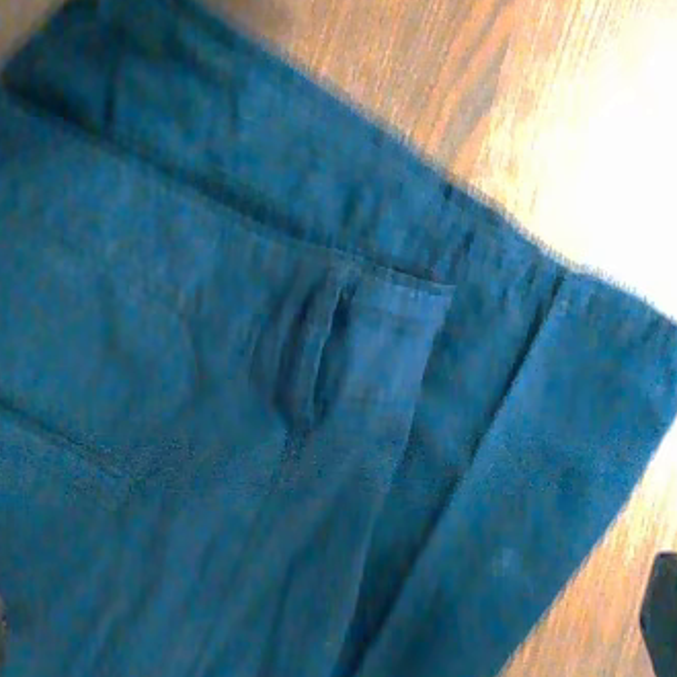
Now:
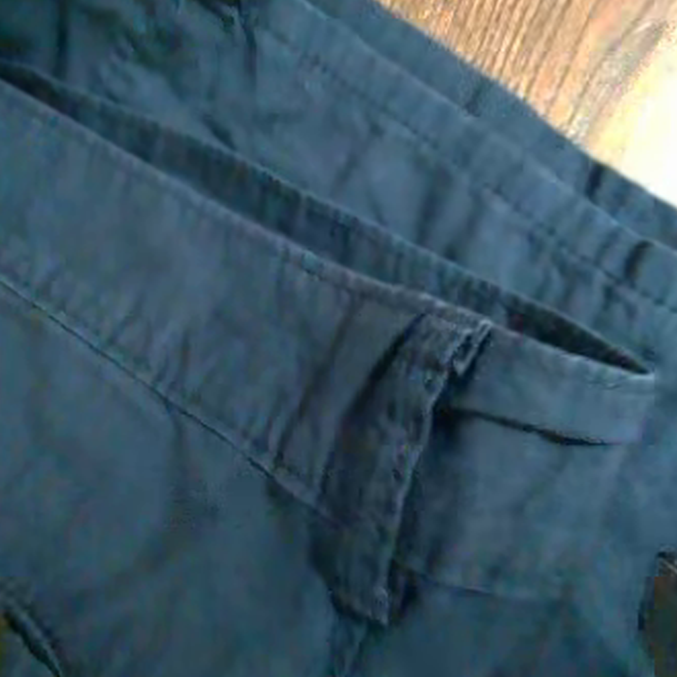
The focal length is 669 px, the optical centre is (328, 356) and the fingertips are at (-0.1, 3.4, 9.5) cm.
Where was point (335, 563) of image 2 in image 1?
[285, 403]
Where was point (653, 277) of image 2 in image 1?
[478, 246]
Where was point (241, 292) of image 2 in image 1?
[230, 261]
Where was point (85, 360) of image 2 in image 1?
[139, 305]
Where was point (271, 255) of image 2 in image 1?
[249, 239]
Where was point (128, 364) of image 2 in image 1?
[165, 305]
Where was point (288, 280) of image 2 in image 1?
[258, 254]
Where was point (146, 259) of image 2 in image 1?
[173, 243]
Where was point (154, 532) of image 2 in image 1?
[184, 398]
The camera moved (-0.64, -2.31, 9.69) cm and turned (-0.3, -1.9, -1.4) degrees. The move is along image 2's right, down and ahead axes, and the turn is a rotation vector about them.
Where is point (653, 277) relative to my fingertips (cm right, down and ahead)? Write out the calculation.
Match in image 1: (478, 246)
Lens distortion: small
Corrected for the turn = (478, 246) rotated by (0.3, 1.9, 1.4) degrees = (504, 245)
Disparity in x = 504 - 653 = -149 px
Pixels from centre = 504 - 328 = 176 px
Depth = (focal length * move right - pixels from centre * move ahead) / disparity = (669 * (-0.64) - 176 * 9.69) / (-149) = (-428.16 - 1705.44) / (-149) = -2133.6 / (-149) = 14.3 cm
Right of the camera = (x - centre x) * depth / focal length = (653 - 328) * 14.3 / 669 = 6.9 cm
Down from the camera = (y - centre y) * depth / focal length = (277 - 356) * 14.3 / 669 = -1.7 cm
From the fingertips = (right, down, depth) - fingertips = (6.9, -1.7, 14.3) - (-0.1, 3.4, 9.5) = (7.0, -5.1, 4.8) cm
Between the fingers? no
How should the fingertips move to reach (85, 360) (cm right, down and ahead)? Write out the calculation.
Match in image 1: (139, 305)
Lens distortion: small
Corrected for the turn = (139, 305) rotated by (0.3, 1.9, 1.4) degrees = (164, 298)
Disparity in x = 164 - 85 = 79 px
Pixels from centre = 164 - 328 = -164 px
Depth = (focal length * move right - pixels from centre * move ahead) / disparity = (669 * (-0.64) - (-164) * 9.69) / 79 = (-428.16 - (-1589.16)) / 79 = 1161 / 79 = 14.7 cm
Right of the camera = (x - centre x) * depth / focal length = (85 - 328) * 14.7 / 669 = -5.3 cm
Down from the camera = (y - centre y) * depth / focal length = (360 - 356) * 14.7 / 669 = 0.1 cm
From the fingertips = (right, down, depth) - fingertips = (-5.3, 0.1, 14.7) - (-0.1, 3.4, 9.5) = (-5.2, -3.3, 5.2) cm
Between the fingers? no
